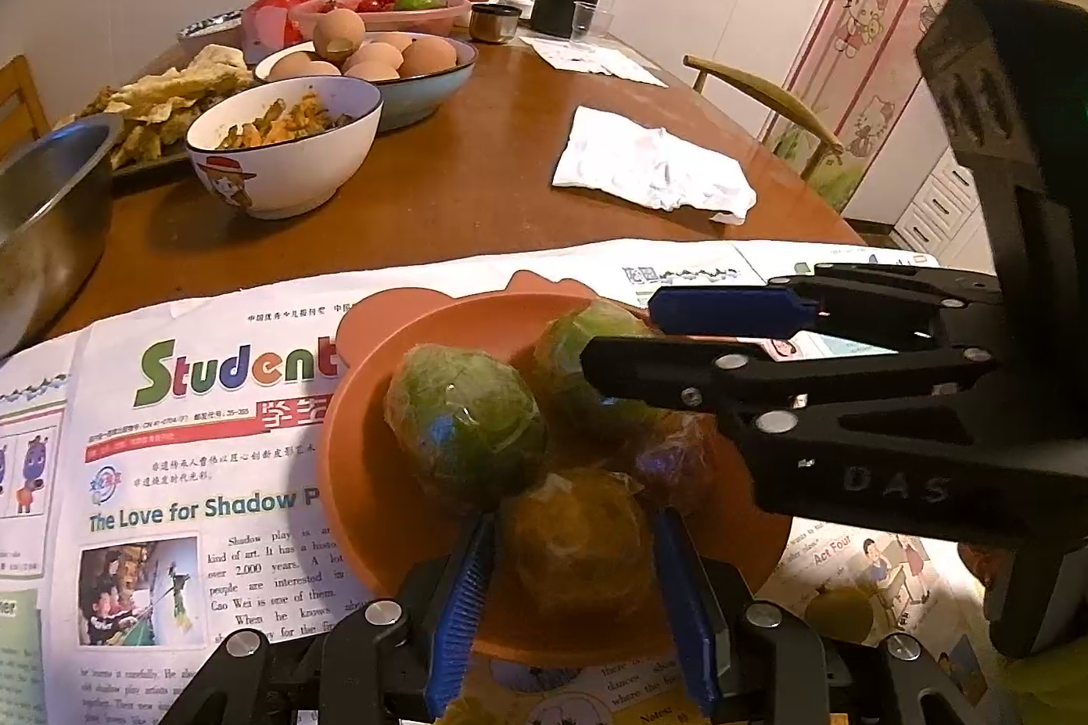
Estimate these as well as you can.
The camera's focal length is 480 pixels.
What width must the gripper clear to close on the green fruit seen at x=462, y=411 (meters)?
0.039 meters
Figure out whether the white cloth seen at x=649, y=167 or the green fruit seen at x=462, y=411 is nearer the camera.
The green fruit
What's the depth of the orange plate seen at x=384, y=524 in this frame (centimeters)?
13.2 centimeters
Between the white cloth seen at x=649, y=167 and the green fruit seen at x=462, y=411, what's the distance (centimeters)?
29.1 centimeters
